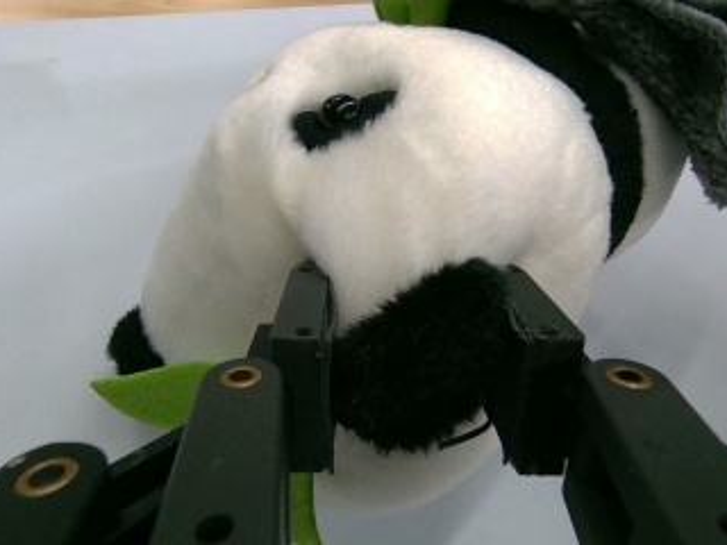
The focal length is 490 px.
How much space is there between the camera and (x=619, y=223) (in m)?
0.150

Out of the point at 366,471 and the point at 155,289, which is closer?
the point at 366,471

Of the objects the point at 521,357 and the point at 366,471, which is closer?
the point at 521,357

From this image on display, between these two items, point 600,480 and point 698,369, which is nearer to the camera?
point 600,480

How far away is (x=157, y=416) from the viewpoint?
0.142 meters

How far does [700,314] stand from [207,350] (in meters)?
0.313

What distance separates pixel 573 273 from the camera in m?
0.114

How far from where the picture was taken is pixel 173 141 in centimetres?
24.6

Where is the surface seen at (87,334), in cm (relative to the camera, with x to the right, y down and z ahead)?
(-9.7, 2.2, 17.3)

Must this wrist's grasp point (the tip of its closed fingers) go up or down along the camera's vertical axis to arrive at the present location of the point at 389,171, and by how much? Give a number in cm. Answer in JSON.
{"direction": "up", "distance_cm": 3.1}

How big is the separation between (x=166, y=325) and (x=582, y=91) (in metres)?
0.140

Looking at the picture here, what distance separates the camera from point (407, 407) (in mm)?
89

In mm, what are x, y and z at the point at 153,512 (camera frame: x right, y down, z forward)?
(-27, 30, 62)

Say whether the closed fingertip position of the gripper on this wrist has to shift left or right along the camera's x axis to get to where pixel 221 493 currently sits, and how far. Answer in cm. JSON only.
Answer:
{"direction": "left", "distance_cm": 2.4}

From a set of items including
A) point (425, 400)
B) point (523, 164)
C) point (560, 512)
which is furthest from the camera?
point (560, 512)

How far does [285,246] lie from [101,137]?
0.172 m

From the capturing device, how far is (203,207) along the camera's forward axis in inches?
4.83

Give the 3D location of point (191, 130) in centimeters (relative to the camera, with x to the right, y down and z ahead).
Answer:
(-8.9, -7.4, 25.4)

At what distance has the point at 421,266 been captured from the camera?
0.092m

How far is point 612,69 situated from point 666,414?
117 mm

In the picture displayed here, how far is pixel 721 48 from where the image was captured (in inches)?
5.18

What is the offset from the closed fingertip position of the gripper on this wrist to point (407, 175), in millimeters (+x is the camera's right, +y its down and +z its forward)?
(1, -30, 1)

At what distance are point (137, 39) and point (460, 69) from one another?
242 mm

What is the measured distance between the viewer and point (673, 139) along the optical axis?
0.501 ft

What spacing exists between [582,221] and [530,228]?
1.7 centimetres

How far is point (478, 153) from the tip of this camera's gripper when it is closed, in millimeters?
39

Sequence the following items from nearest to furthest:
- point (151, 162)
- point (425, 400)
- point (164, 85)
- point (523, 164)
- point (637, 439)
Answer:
1. point (637, 439)
2. point (425, 400)
3. point (523, 164)
4. point (151, 162)
5. point (164, 85)
